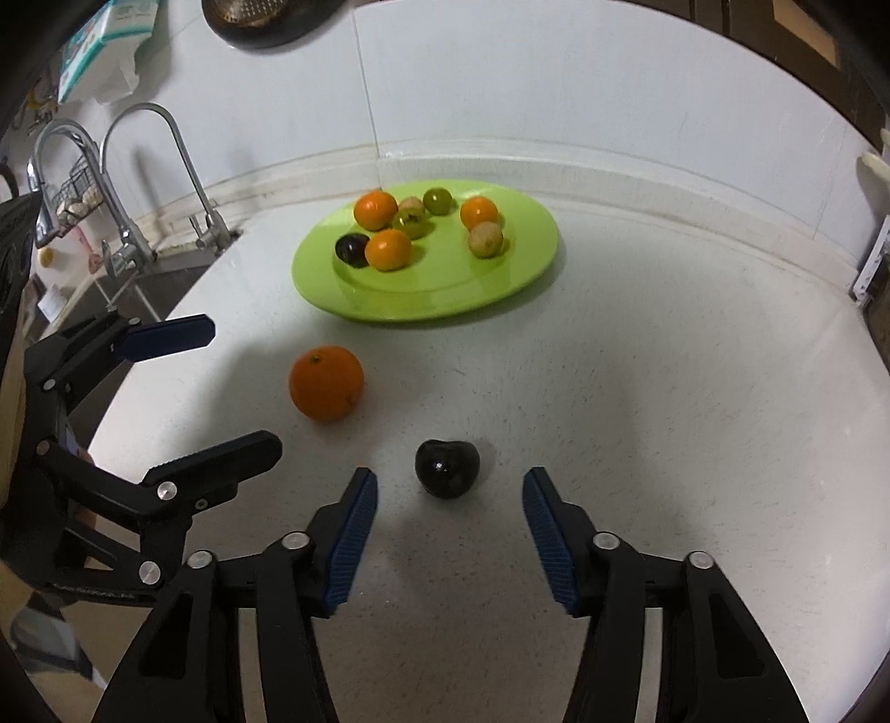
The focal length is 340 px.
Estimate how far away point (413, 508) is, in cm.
14.9
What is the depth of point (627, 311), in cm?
21.2
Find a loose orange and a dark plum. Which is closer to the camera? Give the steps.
Loose orange: at (327, 382), depth ≈ 16.0 cm
Dark plum: at (446, 468), depth ≈ 13.7 cm
Compare the depths: 13.7 < 16.0
Closer to the camera: dark plum
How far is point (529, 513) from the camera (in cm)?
10.9
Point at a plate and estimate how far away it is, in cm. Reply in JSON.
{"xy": [501, 290], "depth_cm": 20.5}
